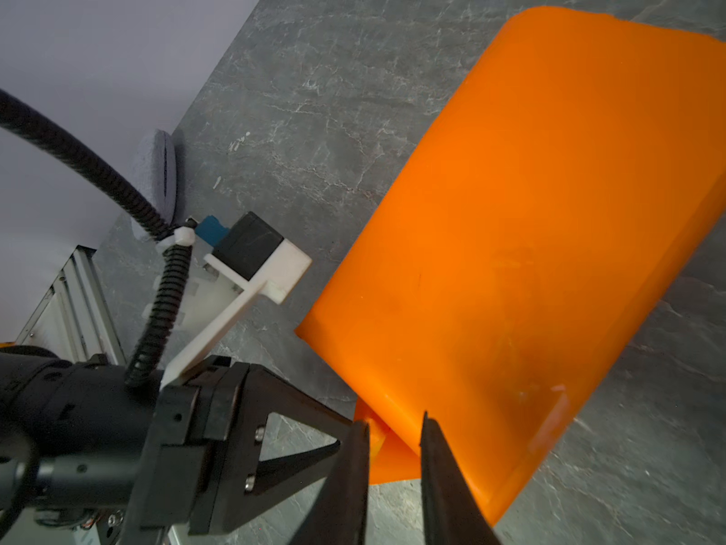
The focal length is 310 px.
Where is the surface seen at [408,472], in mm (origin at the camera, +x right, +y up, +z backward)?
(26, -101, -167)

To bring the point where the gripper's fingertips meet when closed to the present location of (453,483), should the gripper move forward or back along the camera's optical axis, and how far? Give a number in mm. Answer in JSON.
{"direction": "back", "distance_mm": 29}

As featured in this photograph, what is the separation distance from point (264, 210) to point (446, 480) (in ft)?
1.068

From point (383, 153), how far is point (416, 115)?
44 mm

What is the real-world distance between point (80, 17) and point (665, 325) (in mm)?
650

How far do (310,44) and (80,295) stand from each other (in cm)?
48.3

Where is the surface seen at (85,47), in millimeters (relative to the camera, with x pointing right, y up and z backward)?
(-347, 266, -415)

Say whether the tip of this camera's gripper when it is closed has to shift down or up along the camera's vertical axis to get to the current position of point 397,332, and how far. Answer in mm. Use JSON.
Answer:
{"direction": "up", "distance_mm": 20}

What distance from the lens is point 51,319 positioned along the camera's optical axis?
532mm

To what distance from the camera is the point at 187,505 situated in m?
0.126

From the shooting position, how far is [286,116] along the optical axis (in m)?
0.366

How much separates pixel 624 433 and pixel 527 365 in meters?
0.097

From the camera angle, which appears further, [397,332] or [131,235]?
[131,235]

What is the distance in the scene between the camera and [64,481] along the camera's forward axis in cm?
13.5

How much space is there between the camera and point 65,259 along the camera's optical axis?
55.2 centimetres

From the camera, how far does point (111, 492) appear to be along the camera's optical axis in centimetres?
13.8

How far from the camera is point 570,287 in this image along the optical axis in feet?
0.394

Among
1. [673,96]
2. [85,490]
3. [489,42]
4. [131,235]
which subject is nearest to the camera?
[673,96]

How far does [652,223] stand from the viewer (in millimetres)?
110

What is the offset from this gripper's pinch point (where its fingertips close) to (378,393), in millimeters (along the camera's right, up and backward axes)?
(0, -7, -55)

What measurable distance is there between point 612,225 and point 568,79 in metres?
0.071

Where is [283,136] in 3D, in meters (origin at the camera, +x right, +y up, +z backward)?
(-0.090, 0.148, -0.361)

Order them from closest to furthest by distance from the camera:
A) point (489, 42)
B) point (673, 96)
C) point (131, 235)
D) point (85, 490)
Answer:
point (673, 96) → point (85, 490) → point (489, 42) → point (131, 235)

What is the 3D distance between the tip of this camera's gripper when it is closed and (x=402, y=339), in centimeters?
5.8

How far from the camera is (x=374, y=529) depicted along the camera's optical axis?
216mm

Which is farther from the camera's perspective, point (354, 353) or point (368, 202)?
point (368, 202)

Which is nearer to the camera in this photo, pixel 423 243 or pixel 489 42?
pixel 423 243
